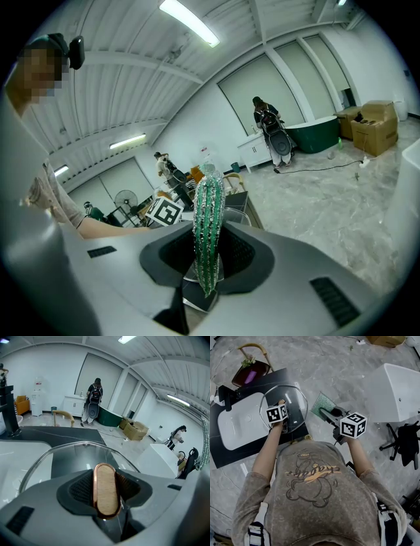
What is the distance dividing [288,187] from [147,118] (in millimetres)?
3982

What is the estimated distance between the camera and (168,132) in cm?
371.2

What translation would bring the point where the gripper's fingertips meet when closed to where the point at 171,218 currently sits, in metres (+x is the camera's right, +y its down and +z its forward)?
(-0.089, 0.063, 0.116)

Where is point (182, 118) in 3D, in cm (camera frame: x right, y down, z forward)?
(-97.4, -184.9, 318.6)

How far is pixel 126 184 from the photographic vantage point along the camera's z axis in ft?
11.177

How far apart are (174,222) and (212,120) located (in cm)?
308.9

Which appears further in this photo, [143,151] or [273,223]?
[143,151]

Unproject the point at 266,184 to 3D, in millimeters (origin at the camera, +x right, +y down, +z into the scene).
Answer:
(1038, 233, 1670)

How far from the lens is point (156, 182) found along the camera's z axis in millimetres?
4449

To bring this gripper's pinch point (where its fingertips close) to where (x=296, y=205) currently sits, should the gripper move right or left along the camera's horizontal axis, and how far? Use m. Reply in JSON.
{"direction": "right", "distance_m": 1.043}

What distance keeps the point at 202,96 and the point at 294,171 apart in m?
3.078

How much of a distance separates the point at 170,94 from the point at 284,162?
133.42 inches

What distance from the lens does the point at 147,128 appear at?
3.250 m

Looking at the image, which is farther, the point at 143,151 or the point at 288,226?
the point at 143,151

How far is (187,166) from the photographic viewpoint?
401.4 centimetres

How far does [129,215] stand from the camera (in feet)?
8.720

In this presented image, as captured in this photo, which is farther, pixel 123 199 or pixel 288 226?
pixel 123 199

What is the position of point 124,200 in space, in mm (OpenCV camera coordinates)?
(-2889, 977, 2633)

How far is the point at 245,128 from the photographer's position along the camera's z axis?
8.388 feet

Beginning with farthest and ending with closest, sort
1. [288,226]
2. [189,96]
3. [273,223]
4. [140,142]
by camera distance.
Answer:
[140,142], [189,96], [273,223], [288,226]

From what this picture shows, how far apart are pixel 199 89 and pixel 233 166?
2.613m

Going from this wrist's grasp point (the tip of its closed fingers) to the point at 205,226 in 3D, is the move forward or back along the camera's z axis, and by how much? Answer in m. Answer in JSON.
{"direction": "back", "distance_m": 0.032}

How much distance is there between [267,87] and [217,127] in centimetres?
177.3

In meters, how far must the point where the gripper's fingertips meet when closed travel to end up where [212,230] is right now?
0.034

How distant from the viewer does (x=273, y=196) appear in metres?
1.304

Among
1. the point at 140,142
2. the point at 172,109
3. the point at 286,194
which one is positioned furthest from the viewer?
the point at 140,142

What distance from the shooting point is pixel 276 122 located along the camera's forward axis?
1.461 meters
